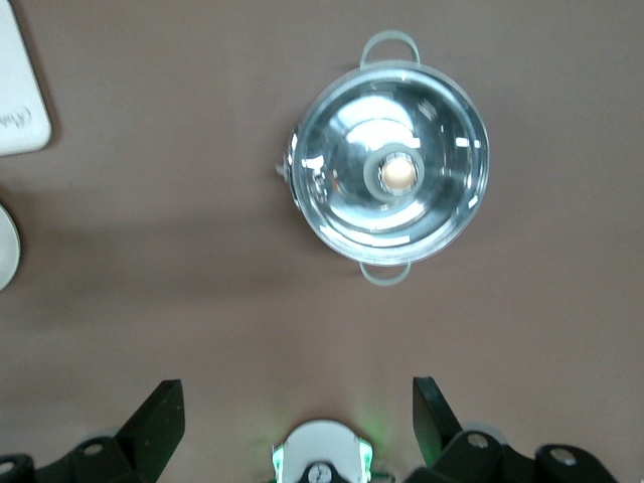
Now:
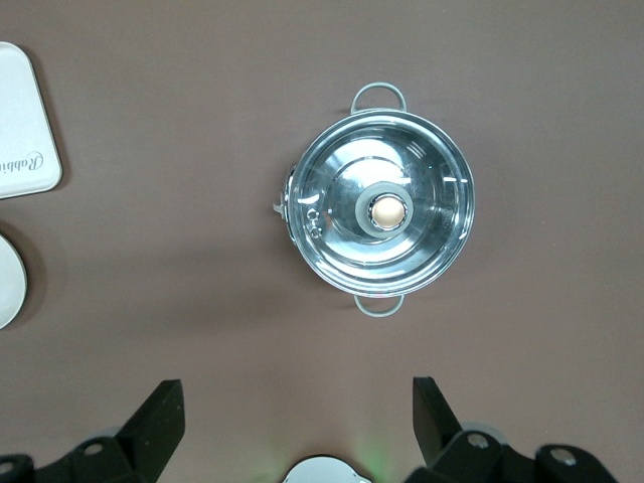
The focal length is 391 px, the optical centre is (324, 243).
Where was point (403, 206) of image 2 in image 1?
[414, 169]
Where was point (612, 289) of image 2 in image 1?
[624, 259]
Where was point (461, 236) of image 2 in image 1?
[472, 203]
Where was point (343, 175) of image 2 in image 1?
[350, 136]
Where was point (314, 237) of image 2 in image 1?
[319, 202]
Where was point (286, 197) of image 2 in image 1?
[289, 158]
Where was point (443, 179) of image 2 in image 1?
[455, 141]
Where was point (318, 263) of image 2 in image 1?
[323, 228]
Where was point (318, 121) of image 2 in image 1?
[324, 76]
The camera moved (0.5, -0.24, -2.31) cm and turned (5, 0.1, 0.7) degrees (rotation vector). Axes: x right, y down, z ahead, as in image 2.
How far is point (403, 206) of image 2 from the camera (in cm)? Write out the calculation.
In image 1: (414, 169)
Lens distortion: small
With the camera's turn undone = (414, 169) rotated by (-5, -0.1, -0.7) degrees = (411, 203)
Shift in x = 411 - 403 = 8 px, too small to triangulate
Depth ≈ 44.9 cm
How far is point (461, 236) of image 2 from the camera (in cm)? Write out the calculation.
In image 1: (472, 203)
Lens distortion: small
With the camera's turn undone = (472, 203) rotated by (-5, -0.1, -0.7) degrees = (470, 235)
Shift in x = 470 - 461 = 9 px, too small to triangulate
Depth ≈ 51.0 cm
